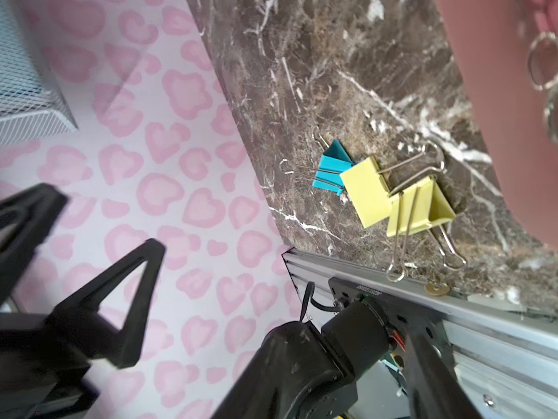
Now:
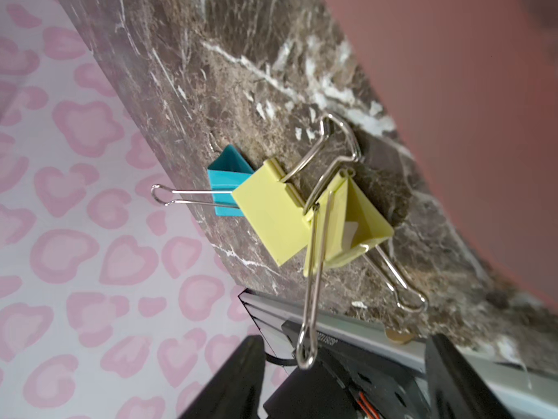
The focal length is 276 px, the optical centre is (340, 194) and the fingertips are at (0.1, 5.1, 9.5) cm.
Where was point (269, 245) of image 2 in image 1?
[360, 213]
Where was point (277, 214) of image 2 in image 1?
[370, 193]
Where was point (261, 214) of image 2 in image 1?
[359, 192]
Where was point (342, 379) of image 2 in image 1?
[382, 319]
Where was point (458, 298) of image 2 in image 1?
[488, 262]
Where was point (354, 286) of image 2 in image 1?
[411, 251]
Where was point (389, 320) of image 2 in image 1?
[433, 276]
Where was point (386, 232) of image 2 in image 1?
[451, 216]
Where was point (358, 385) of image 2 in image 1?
[393, 325]
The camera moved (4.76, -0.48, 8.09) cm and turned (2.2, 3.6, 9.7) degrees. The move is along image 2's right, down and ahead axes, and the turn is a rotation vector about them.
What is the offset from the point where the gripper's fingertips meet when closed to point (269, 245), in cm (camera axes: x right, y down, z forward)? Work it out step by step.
In image 1: (360, 213)
Lens distortion: small
Corrected for the turn = (360, 213) rotated by (-2.2, -3.6, -9.7) degrees = (347, 221)
Shift in x = 347 - 269 = 78 px
Pixels from centre = 347 - 340 = 7 px
Depth = (focal length × move right - pixels from centre × move ahead) / shift = (276 × 4.76 - 7 × 8.09) / 78 = (1313.76 - 56.63) / 78 = 1257.13 / 78 = 16.1 cm
Right of the camera ≈ -4.1 cm
Down from the camera ≈ 2.8 cm
From the fingertips = (right, down, depth) - fingertips = (-4.1, 2.8, 16.1) - (0.1, 5.1, 9.5) = (-4.2, -2.3, 6.6) cm
Between the fingers? no
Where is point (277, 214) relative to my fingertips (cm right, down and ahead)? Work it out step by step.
In image 1: (370, 193)
Lens distortion: small
Corrected for the turn = (370, 193) rotated by (-2.2, -3.6, -9.7) degrees = (353, 200)
Shift in x = 353 - 277 = 76 px
Pixels from centre = 353 - 340 = 13 px
Depth = (focal length × move right - pixels from centre × move ahead) / shift = (276 × 4.76 - 13 × 8.09) / 76 = (1313.76 - 105.17) / 76 = 1208.59 / 76 = 15.9 cm
Right of the camera = (x - centre x) × depth / focal length = (277 - 340) × 15.9 / 276 = -3.6 cm
Down from the camera = (y - centre y) × depth / focal length = (214 - 194) × 15.9 / 276 = 1.2 cm
From the fingertips = (right, down, depth) - fingertips = (-3.6, 1.2, 15.9) - (0.1, 5.1, 9.5) = (-3.7, -3.9, 6.4) cm
Between the fingers? no
